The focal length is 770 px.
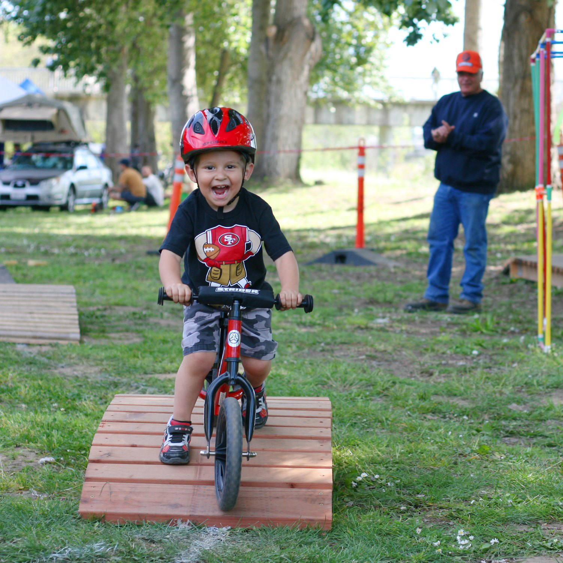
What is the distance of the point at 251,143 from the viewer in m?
3.34

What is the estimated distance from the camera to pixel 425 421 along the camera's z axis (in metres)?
4.49

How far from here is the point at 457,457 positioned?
391 cm

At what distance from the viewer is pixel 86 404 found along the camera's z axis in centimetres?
461

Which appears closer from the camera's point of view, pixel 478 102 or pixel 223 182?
pixel 223 182

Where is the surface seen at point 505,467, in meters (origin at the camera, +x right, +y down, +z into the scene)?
(1.09, 0.90, 3.74)

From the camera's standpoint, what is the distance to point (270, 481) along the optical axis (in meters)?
3.22

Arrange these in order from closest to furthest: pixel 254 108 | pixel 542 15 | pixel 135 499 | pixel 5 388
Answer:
pixel 135 499, pixel 5 388, pixel 542 15, pixel 254 108

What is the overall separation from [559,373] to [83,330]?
12.7 ft

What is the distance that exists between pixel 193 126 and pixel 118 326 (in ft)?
12.9

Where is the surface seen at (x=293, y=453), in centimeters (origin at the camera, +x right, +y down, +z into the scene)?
(6, 76, 344)

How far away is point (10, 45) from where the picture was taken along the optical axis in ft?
225

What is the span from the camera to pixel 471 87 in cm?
709

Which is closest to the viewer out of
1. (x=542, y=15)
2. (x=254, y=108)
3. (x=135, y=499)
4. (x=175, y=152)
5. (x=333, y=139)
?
(x=135, y=499)

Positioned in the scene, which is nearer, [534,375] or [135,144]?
[534,375]

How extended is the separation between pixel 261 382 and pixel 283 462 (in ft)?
1.36

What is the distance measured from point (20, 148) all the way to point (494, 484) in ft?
92.7

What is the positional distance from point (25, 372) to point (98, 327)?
159cm

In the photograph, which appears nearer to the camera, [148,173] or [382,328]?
[382,328]

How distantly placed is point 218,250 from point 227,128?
21.0 inches

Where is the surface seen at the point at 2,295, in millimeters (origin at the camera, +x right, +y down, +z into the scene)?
(-2502, 129, 6922)

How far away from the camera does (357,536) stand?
303 cm

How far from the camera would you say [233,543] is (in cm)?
294
